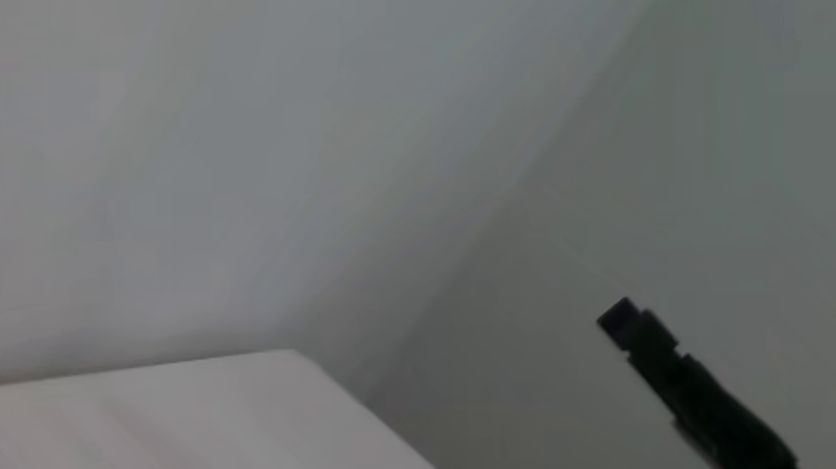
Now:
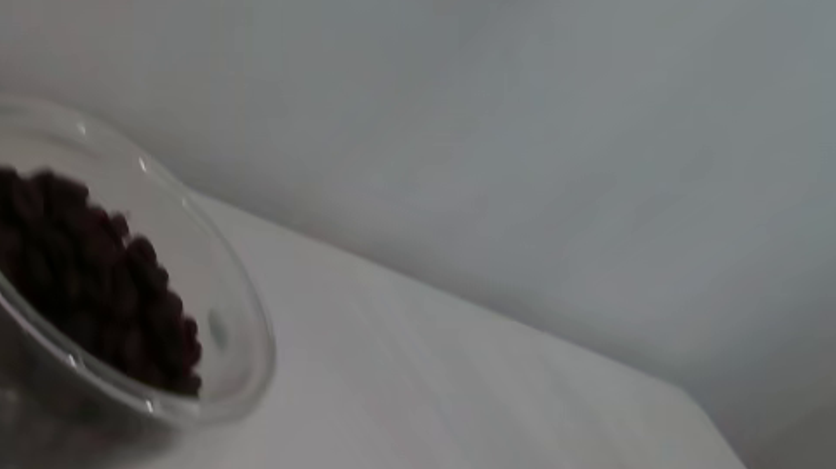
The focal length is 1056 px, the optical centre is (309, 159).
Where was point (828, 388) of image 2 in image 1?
[429, 285]
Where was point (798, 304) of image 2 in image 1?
[371, 231]
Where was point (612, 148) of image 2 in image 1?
[110, 166]
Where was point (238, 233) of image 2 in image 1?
out of view
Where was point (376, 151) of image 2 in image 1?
out of view
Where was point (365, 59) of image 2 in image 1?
out of view
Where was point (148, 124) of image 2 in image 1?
out of view
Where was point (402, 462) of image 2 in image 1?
out of view
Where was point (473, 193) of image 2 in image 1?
out of view
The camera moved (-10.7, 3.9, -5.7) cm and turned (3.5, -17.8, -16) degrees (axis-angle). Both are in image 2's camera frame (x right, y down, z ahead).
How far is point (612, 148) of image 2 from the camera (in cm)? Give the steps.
Same point in image 1: (110, 166)
Lens distortion: small
With the camera's turn undone = (110, 166) rotated by (-3.5, 17.8, 16) degrees = (434, 221)
Shift in x = 434 - 612 = -178 px
Pixels from centre = 434 - 309 = 125 px
Depth = (focal length * move right - pixels from centre * move ahead) / shift = (1056 * (-10.7) - 125 * (-5.7)) / (-178) = (-11299.2 - (-712.5)) / (-178) = -10586.7 / (-178) = 59.5 cm
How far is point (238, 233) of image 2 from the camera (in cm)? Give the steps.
Same point in image 1: out of view, so can't triangulate
Depth ≈ 50.6 cm
